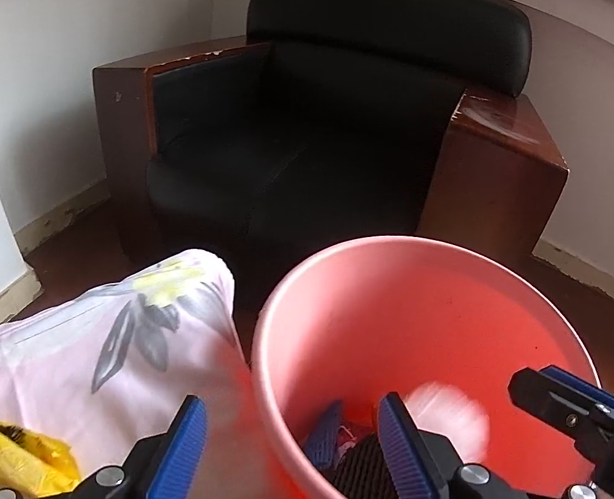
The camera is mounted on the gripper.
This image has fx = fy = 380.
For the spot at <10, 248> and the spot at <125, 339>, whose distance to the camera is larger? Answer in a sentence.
In terms of distance to the camera, between the spot at <10, 248> and the spot at <125, 339> the larger belongs to the spot at <10, 248>.
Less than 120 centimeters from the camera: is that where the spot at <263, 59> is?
yes
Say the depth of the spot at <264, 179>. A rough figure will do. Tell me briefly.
The depth of the spot at <264, 179> is 69 centimeters.
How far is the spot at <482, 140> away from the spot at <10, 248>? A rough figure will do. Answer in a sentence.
Between the spot at <482, 140> and the spot at <10, 248>, the distance is 101 centimeters.
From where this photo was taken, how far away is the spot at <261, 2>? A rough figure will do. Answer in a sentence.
The image puts the spot at <261, 2> at a depth of 98 centimeters.
